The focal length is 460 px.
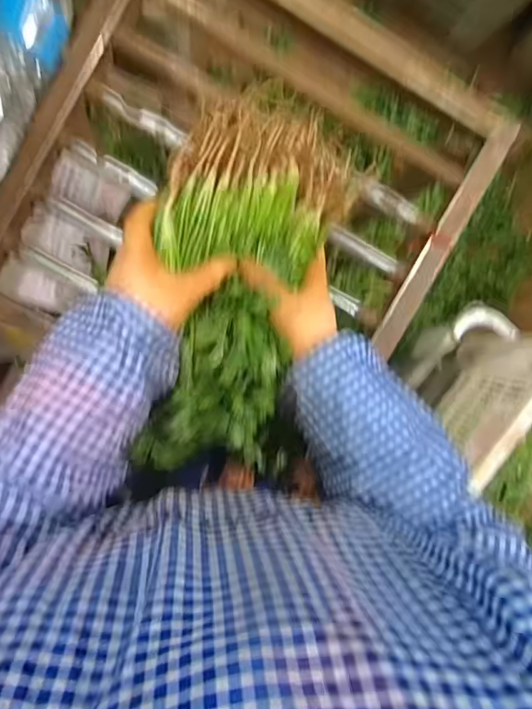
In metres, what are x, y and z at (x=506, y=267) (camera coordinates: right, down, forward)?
(0.710, -0.258, 1.362)

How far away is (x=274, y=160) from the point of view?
0.458 meters

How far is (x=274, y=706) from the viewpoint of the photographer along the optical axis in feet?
0.521

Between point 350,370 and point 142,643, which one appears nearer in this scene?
point 142,643

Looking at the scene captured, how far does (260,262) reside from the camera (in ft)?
1.395

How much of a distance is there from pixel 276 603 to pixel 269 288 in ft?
0.871

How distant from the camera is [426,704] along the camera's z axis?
16.4 cm

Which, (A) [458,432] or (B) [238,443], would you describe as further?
(A) [458,432]

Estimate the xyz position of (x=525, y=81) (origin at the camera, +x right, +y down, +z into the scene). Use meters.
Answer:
(0.732, -0.769, 1.316)

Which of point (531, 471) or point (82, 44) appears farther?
point (531, 471)

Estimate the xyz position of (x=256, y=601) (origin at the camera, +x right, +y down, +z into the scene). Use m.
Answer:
(-0.004, 0.114, 0.206)

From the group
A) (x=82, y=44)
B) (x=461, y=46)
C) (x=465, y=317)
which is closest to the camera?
(x=82, y=44)

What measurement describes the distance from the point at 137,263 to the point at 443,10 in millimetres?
1271

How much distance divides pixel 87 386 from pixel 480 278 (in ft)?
4.213

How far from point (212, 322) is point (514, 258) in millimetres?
1250

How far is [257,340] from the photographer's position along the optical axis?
15.80 inches

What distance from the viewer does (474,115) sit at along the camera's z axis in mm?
496

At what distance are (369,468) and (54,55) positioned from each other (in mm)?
480

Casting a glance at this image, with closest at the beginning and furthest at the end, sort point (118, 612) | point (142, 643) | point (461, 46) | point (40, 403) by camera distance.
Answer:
point (142, 643) → point (118, 612) → point (40, 403) → point (461, 46)

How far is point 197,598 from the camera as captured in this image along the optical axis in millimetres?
214

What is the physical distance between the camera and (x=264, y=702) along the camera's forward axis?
160 millimetres

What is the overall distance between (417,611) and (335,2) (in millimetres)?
543

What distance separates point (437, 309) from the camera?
1.234 meters
